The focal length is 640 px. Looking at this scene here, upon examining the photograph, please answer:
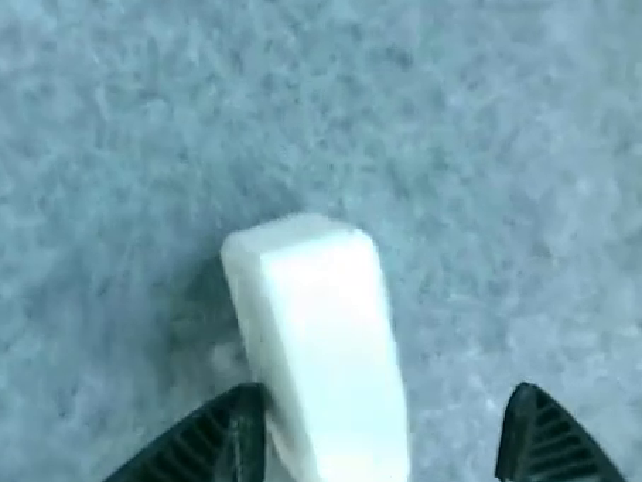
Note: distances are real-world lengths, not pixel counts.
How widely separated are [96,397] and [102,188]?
4.1 centimetres

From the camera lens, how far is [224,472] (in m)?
0.102

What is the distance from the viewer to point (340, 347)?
10.4cm

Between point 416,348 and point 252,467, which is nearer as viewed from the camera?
point 252,467

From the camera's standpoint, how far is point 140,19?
4.75 inches

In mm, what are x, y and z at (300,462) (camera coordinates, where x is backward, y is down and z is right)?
(-109, 39, -4)

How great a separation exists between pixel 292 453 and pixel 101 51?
0.081m

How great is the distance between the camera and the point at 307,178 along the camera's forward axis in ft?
0.419

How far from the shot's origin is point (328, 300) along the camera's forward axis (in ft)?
0.339

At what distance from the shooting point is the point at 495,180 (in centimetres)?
13.4

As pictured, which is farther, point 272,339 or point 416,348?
point 416,348

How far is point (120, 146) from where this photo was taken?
12.2 centimetres

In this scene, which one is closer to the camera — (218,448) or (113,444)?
(218,448)

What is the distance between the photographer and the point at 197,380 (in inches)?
5.02

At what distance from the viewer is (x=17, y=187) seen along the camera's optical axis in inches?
4.70

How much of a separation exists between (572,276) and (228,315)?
0.075 meters

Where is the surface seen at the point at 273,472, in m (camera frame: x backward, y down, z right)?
(-0.131, 0.049, -0.010)

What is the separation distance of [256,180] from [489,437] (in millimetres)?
76

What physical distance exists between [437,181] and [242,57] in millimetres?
46

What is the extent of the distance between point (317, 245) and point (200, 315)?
1.41 inches

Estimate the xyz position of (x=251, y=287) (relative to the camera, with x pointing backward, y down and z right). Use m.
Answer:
(-0.109, 0.008, -0.012)
